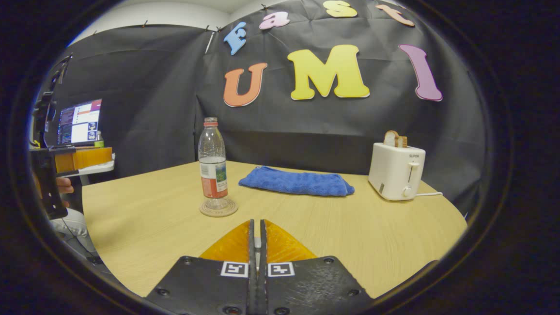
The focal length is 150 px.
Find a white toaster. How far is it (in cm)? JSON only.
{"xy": [387, 179], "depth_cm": 30.5}
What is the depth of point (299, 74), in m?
0.65
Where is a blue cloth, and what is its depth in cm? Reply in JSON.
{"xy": [317, 184], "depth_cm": 44.2}
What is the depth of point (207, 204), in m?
0.32
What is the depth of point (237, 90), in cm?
87.5
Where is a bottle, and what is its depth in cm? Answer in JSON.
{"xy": [211, 148], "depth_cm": 28.9}
